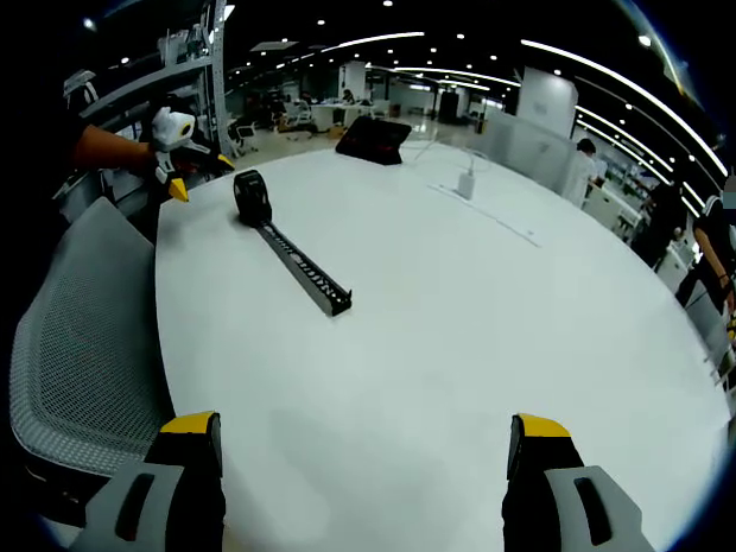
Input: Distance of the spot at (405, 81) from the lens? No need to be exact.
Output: Maybe 443cm.
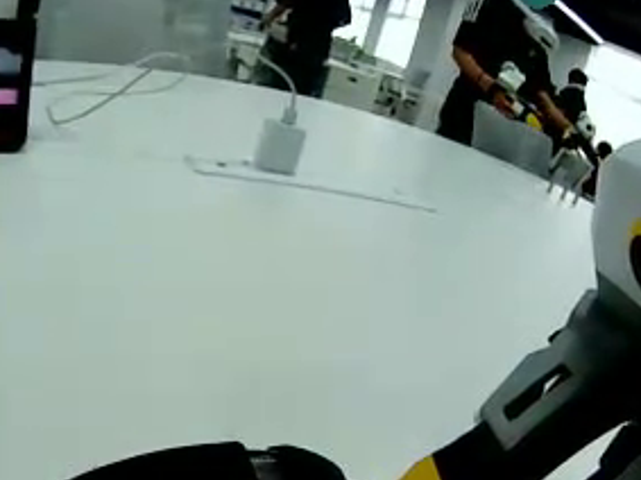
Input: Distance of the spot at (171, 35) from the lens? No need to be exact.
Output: Maybe 100cm.
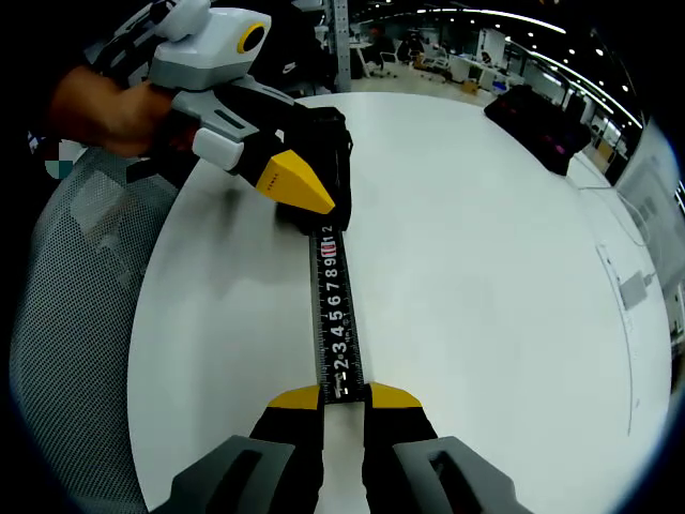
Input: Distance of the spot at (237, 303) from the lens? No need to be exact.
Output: Maybe 16cm.
